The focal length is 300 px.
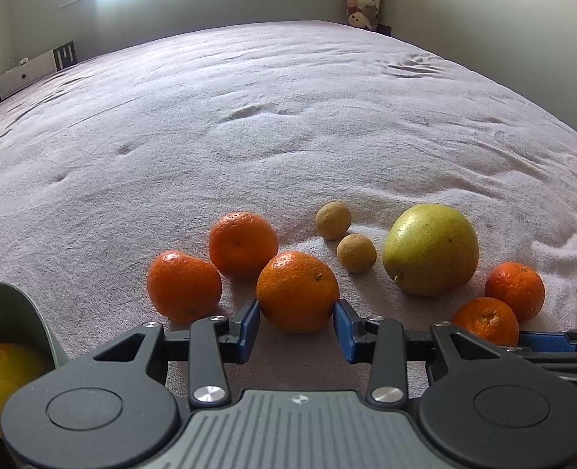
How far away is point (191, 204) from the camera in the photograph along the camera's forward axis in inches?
10.08

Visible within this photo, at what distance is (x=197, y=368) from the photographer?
73 mm

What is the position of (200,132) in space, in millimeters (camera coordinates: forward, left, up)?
(354, 111, 127)

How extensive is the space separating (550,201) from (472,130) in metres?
0.16

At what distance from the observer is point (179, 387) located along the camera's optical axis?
0.14 m

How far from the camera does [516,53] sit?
40.20 inches

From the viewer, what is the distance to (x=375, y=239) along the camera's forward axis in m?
0.22

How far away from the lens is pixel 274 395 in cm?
6.2

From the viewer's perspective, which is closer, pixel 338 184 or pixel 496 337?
pixel 496 337

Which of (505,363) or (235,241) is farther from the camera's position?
(235,241)

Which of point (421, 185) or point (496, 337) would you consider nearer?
point (496, 337)

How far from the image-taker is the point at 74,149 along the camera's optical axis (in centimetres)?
36.1

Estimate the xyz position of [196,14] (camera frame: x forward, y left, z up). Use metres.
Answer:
(1.566, 0.625, 1.458)

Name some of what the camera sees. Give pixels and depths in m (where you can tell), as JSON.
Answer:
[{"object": "yellow fruit", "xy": [1, 385]}, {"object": "white box", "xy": [25, 74]}, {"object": "grey-green bowl", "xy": [21, 320]}, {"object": "blanket", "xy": [298, 125], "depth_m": 0.351}, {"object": "green pear", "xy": [430, 249], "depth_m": 0.159}, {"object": "mandarin", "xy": [296, 291], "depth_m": 0.141}]

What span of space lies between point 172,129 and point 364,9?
221.4 cm

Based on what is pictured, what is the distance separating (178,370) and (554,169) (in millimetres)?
502

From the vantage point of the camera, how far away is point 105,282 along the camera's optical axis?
200 mm

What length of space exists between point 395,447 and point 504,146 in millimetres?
442
